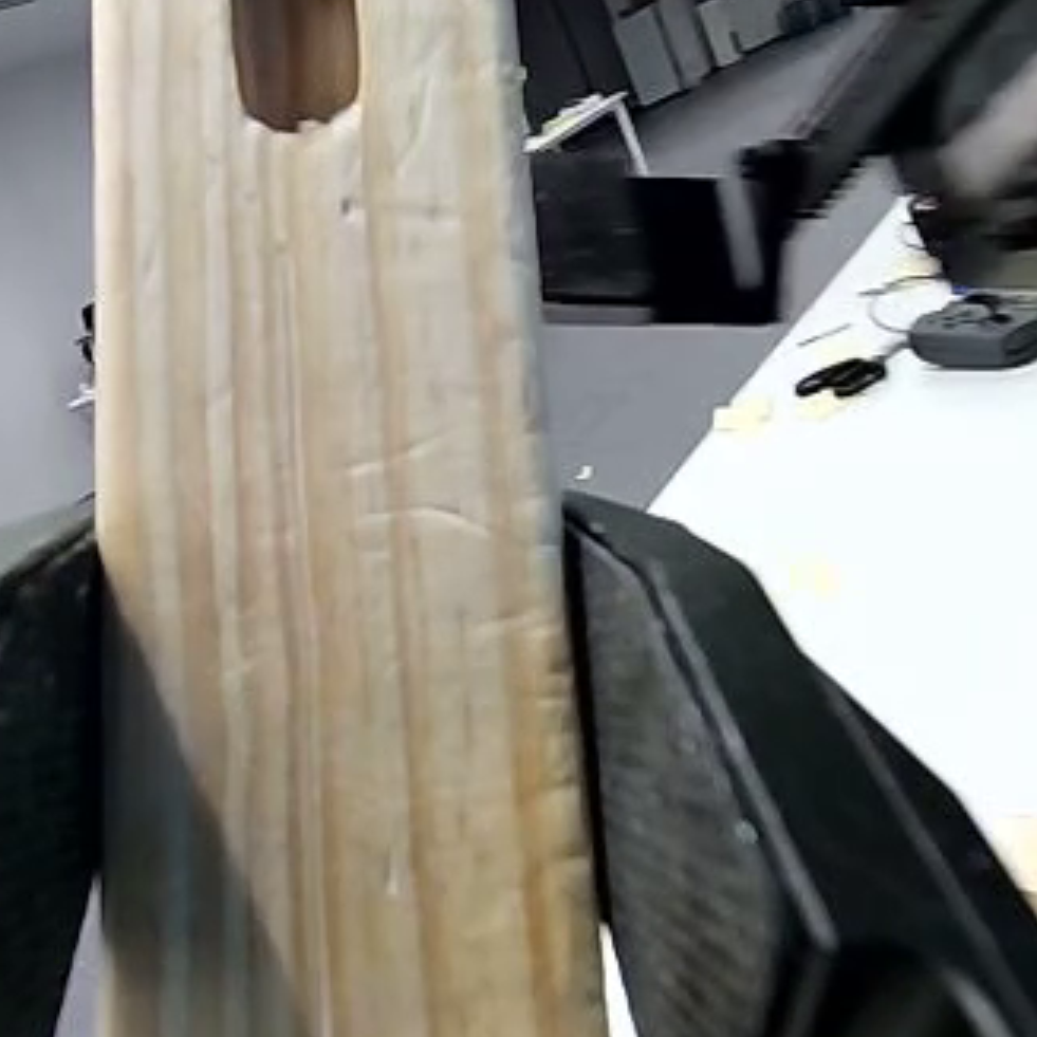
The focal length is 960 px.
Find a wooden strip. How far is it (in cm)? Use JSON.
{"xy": [356, 1025], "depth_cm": 7.5}
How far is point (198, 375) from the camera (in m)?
0.086
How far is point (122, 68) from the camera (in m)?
0.091
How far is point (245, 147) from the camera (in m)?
0.089
